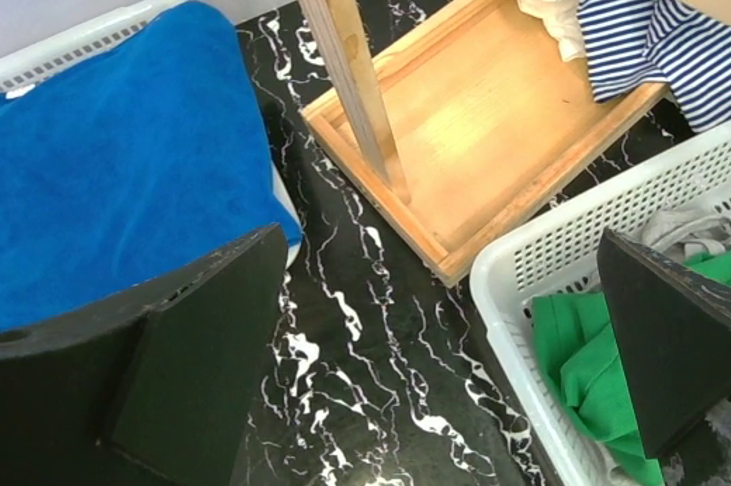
Question: how far left-right is the blue towel at (135, 166) relative to the hand
A: left 0.27 metres
B: right 0.27 metres
Answer: A

Question: Moving forward 0.4 metres along where it's aimed, does the hand stay short of the blue towel at (135, 166)?
A: No
B: Yes
Answer: A

